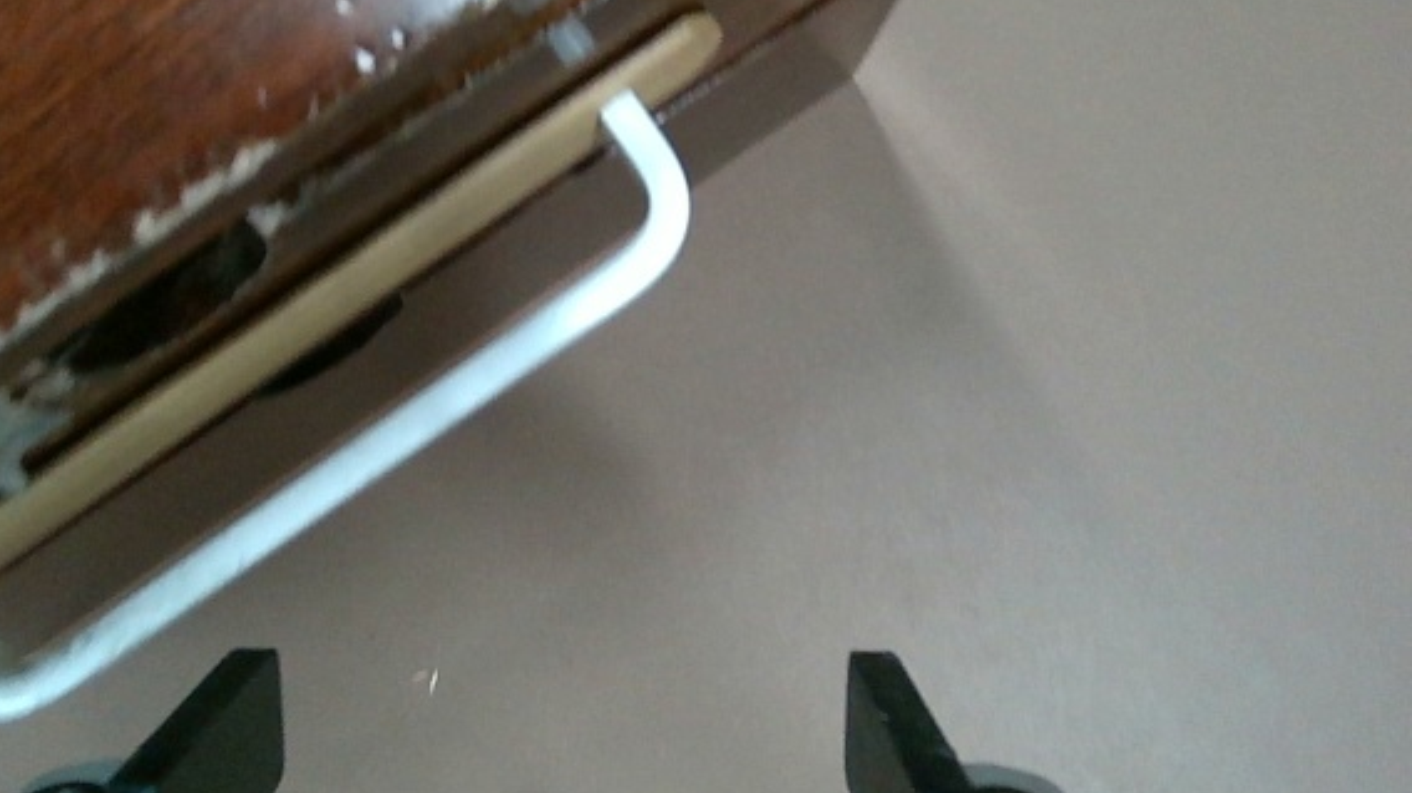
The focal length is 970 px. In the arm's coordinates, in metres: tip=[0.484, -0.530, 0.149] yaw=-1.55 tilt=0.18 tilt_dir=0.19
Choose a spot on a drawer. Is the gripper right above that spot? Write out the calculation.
Drawer: pixel (316, 321)
Going straight down, the gripper lands at: (610, 568)
Offset right in the picture: about -0.045 m
Offset up in the picture: about 0.067 m
Picture right, in the arm's axes = (cos(yaw), sin(yaw)) = (cos(-1.55), sin(-1.55)) = (0.021, -1.000)
Picture up, in the arm's axes = (-sin(yaw), cos(yaw)) = (1.000, 0.021)
Move = offset right * picture right + offset up * picture up = -0.045 * (0.021, -1.000) + 0.067 * (1.000, 0.021) = (0.066, 0.046) m
New position = tip + move = (0.484, -0.530) + (0.066, 0.046) = (0.550, -0.484) m
Distance to move = sqrt(0.066^2 + 0.046^2) = 0.080 m
Lined up (within 0.02 m)? 0.080 >= 0.02, so no
